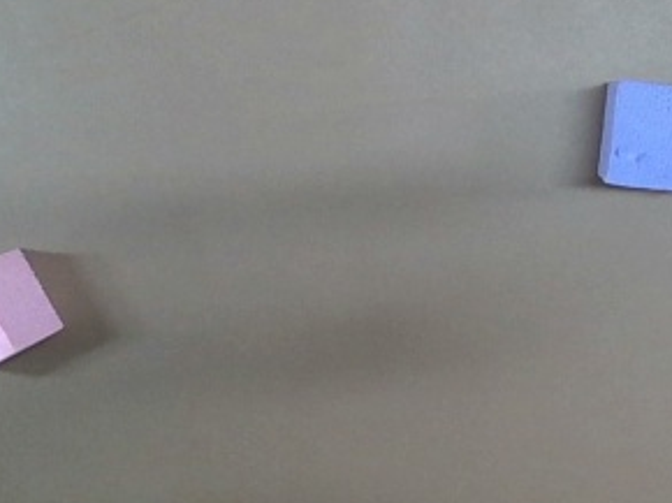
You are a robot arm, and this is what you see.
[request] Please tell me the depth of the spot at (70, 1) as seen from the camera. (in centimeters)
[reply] 59.3
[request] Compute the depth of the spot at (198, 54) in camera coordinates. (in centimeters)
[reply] 58.3
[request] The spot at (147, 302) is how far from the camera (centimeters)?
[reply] 61.7
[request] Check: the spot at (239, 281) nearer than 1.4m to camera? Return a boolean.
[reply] true
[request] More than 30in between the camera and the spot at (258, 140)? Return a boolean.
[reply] false
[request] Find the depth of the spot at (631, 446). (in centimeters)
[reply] 56.9
